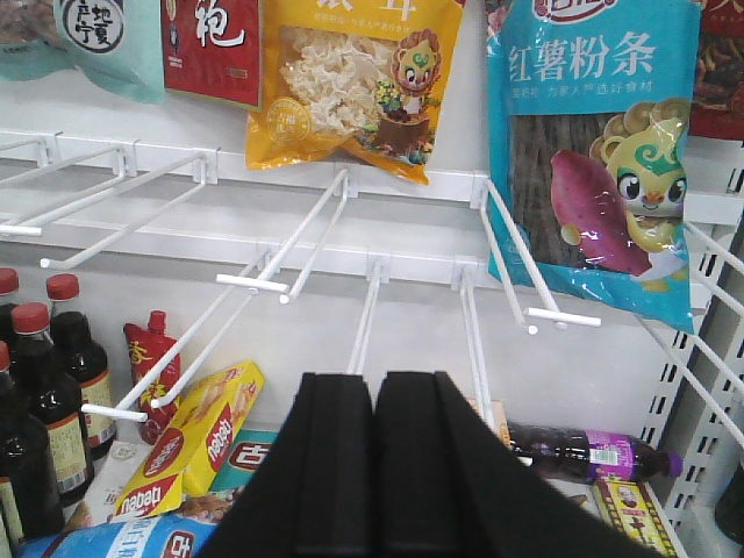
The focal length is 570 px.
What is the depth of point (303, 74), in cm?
49.7
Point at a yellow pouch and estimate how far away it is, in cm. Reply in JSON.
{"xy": [357, 69], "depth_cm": 49.9}
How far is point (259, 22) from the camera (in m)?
0.477
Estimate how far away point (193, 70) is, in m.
0.534
